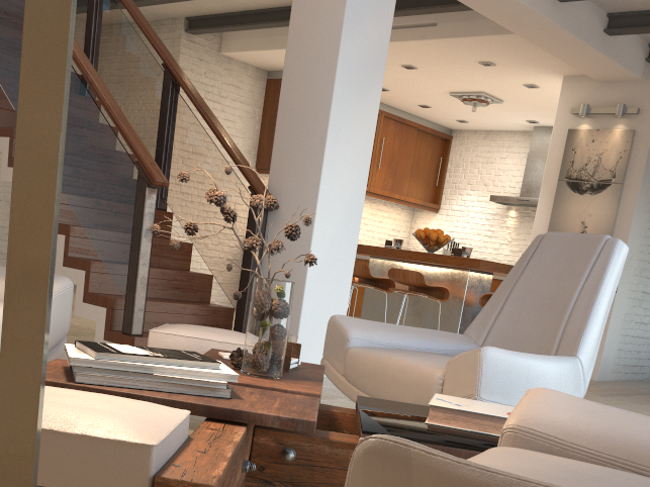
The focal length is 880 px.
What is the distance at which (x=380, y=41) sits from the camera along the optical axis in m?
5.88

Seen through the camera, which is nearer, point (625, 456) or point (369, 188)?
point (625, 456)

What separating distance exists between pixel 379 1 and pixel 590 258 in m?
2.71

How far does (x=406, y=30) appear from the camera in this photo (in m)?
8.90

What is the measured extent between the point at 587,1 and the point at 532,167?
4.50 meters

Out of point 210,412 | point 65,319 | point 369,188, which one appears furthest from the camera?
point 369,188

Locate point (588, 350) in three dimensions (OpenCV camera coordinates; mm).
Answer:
(1026, 413, 3480)

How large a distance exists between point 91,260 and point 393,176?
7408 mm

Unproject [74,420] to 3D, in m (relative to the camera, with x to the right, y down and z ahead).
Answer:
(-0.41, 0.28, 1.42)

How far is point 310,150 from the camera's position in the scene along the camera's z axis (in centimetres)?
568

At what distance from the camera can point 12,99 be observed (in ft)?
20.3

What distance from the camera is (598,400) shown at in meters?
6.84

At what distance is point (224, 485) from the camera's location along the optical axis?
1546 mm

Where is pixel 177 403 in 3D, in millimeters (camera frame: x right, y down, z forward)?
(-328, 349, 1932)

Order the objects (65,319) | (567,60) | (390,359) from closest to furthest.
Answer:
(390,359), (65,319), (567,60)

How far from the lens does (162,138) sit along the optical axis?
6.48 m

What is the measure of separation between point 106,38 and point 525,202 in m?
6.52

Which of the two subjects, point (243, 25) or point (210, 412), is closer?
point (210, 412)

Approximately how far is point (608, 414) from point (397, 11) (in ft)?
22.7

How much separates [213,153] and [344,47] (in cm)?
113

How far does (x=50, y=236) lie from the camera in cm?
32

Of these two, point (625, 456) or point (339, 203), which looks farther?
point (339, 203)

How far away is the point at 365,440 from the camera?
106 cm
